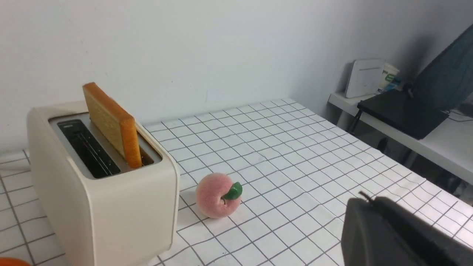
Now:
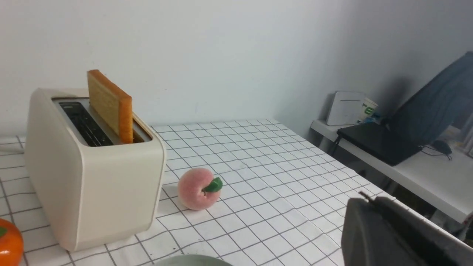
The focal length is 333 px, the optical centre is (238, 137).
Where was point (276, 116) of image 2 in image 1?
[291, 94]
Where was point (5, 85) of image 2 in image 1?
[1, 100]
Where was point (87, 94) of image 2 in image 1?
[86, 110]
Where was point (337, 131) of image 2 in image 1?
[358, 105]
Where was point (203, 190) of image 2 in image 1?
[222, 197]
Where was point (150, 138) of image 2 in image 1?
[159, 157]
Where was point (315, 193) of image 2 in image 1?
[340, 183]
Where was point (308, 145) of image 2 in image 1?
[328, 125]
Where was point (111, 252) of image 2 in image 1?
out of view
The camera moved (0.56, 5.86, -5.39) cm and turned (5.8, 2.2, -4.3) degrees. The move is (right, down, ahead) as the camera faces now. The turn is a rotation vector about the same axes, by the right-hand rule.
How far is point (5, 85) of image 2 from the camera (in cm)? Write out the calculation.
Same point in image 1: (1, 100)
Lens distortion: small
Corrected for the turn = (1, 100) rotated by (-5.8, -2.2, 4.3) degrees = (-14, 115)
Parallax in y = 115 - 85 = 30 px
Pixels from centre = 115 - 137 = -22 px
Depth = (focal length * move down - pixels from centre * move ahead) / parallax = (333 * 5.86 - (-22) * (-5.39)) / 30 = (1951.38 - 118.58) / 30 = 1832.8 / 30 = 61.1 cm
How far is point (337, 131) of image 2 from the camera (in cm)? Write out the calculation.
Same point in image 1: (358, 105)
Lens distortion: small
Corrected for the turn = (358, 105) rotated by (-5.8, -2.2, 4.3) degrees = (344, 147)
Parallax in y = 147 - 131 = 16 px
Pixels from centre = 147 - 137 = 10 px
Depth = (focal length * move down - pixels from centre * move ahead) / parallax = (333 * 5.86 - 10 * (-5.39)) / 16 = (1951.38 - (-53.9)) / 16 = 2005.28 / 16 = 125.3 cm
